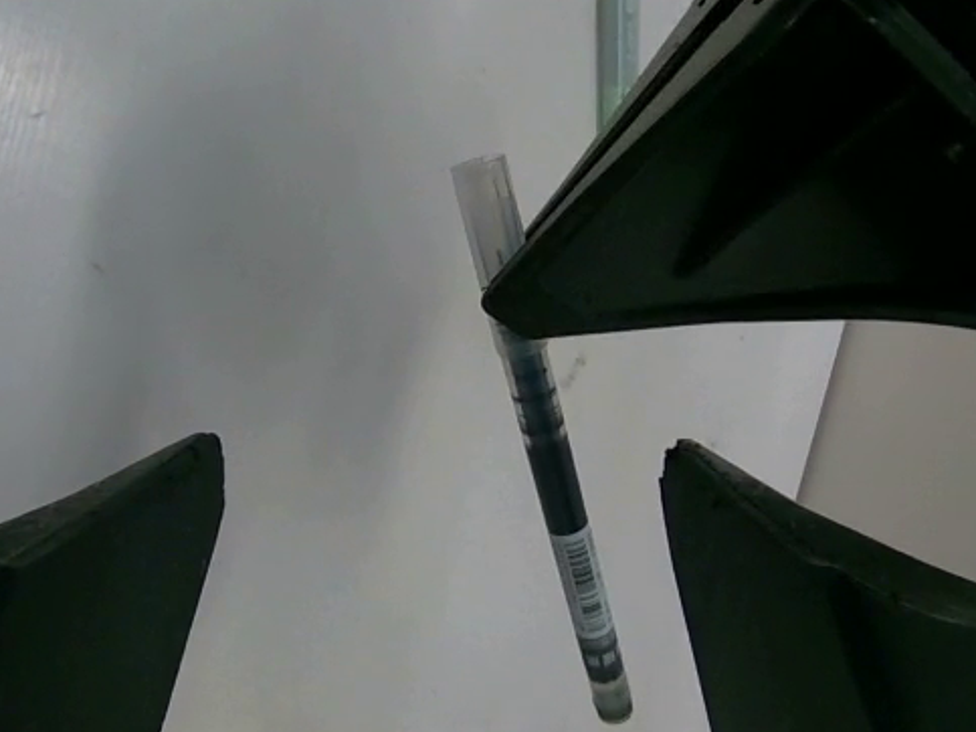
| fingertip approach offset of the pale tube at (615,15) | 34.8cm |
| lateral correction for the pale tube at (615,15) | 8.4cm right |
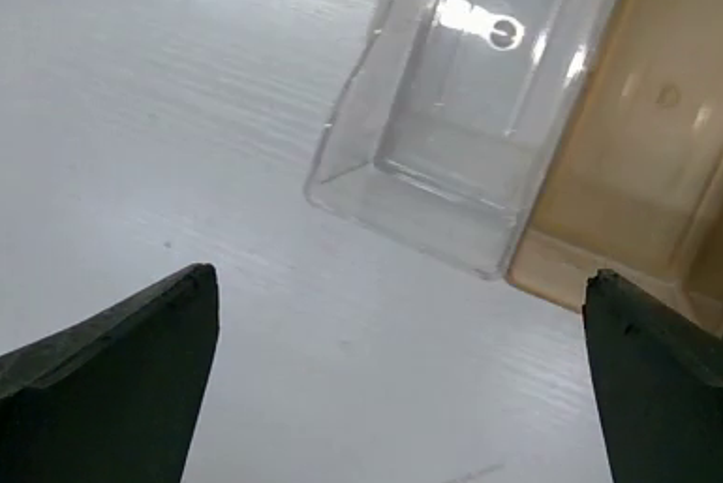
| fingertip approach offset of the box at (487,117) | 14.8cm |
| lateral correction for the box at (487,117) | 3.0cm right |
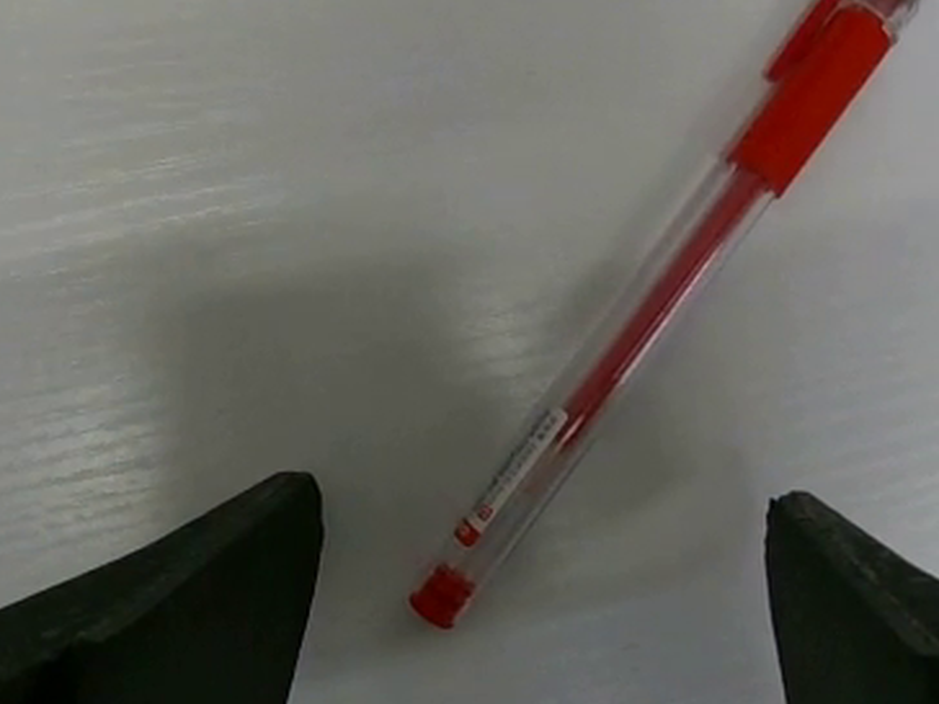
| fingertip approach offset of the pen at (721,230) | 4.1cm |
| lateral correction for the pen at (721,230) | 2.8cm right |
